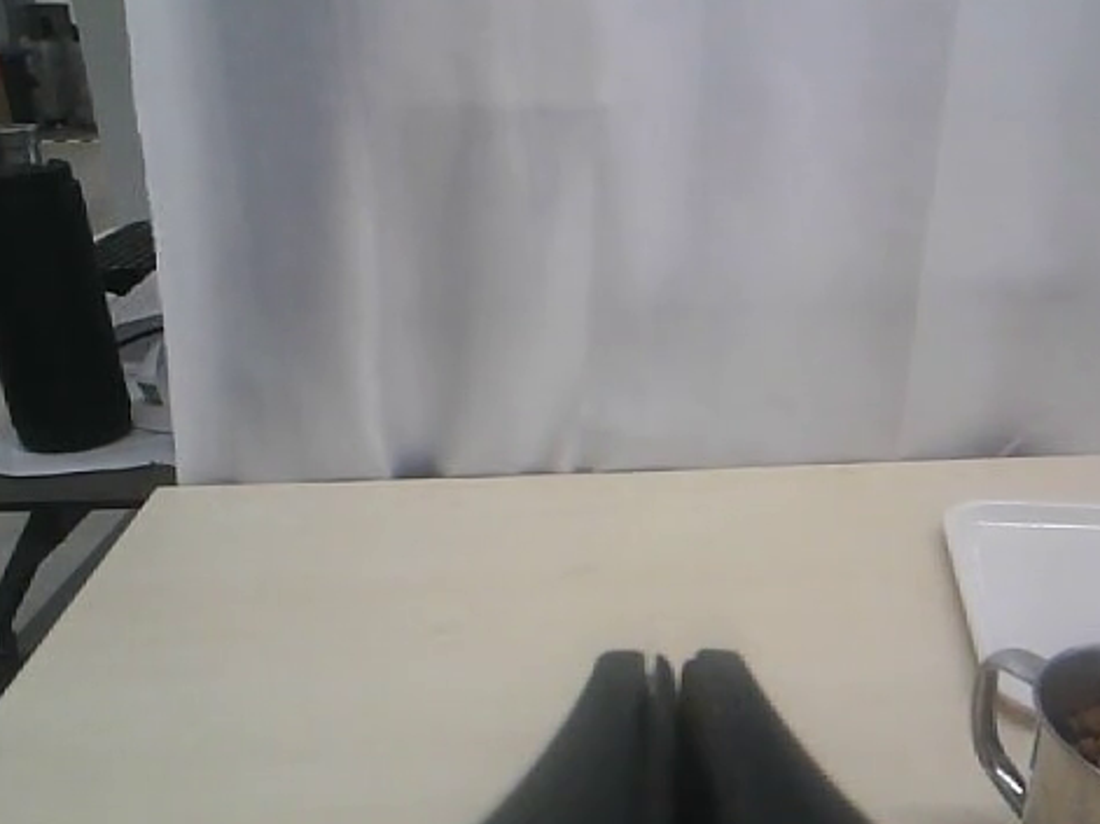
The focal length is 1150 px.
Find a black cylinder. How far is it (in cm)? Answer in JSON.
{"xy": [22, 215], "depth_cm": 68.9}
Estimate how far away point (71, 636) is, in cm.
53.8
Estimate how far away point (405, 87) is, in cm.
59.7
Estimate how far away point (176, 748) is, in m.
0.462
